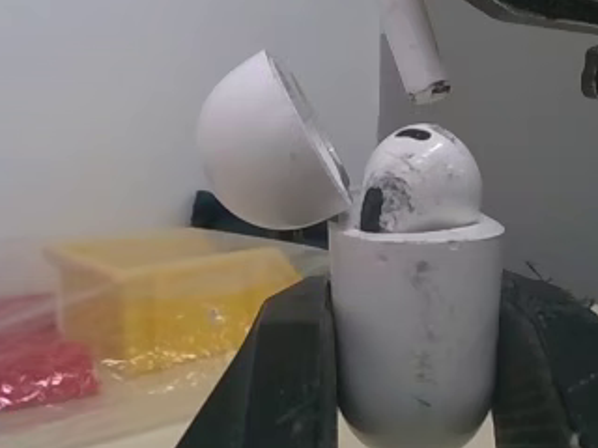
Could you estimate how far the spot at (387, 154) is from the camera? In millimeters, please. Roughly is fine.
82
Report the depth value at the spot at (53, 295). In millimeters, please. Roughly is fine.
529
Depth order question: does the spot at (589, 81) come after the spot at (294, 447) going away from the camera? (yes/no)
yes
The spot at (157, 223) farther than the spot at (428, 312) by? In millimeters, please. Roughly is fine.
648
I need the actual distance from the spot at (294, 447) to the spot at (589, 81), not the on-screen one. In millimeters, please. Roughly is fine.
122
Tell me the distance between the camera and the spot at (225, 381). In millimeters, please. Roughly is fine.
75
